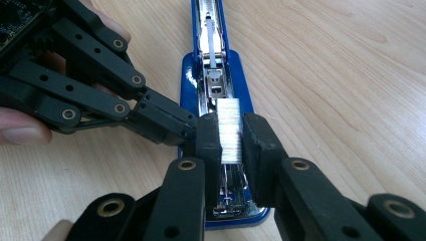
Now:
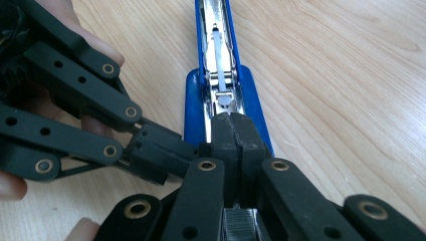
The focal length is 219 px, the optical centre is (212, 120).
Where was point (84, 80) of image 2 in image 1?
[99, 51]
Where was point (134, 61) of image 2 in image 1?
[135, 46]
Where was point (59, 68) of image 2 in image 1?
[79, 40]
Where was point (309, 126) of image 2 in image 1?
[289, 102]
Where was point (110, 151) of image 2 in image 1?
[119, 108]
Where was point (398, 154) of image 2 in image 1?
[362, 126]
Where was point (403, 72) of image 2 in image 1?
[373, 61]
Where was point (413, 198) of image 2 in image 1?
[371, 160]
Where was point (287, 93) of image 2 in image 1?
[272, 77]
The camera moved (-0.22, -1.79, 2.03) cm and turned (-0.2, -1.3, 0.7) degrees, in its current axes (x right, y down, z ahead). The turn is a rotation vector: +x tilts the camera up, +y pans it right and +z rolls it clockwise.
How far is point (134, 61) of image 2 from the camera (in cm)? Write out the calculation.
Match in image 1: (135, 46)
Lens distortion: small
With the camera's turn undone = (135, 46) rotated by (0.2, 1.3, -0.7) degrees = (140, 47)
Disparity in y = 47 - 61 = -14 px
Pixels from centre = 47 - 120 = -73 px
Depth = (focal length * move down - pixels from centre * move ahead) / disparity = (219 * (-1.79) - (-73) * 2.03) / (-14) = (-392.01 - (-148.19)) / (-14) = -243.82 / (-14) = 17.4 cm
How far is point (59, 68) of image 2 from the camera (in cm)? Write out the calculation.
Match in image 1: (79, 40)
Lens distortion: small
With the camera's turn undone = (79, 40) rotated by (0.2, 1.3, -0.7) degrees = (85, 42)
Disparity in x = 85 - 59 = 26 px
Pixels from centre = 85 - 212 = -127 px
Depth = (focal length * move right - pixels from centre * move ahead) / disparity = (219 * (-0.22) - (-127) * 2.03) / 26 = (-48.18 - (-257.81)) / 26 = 209.63 / 26 = 8.1 cm
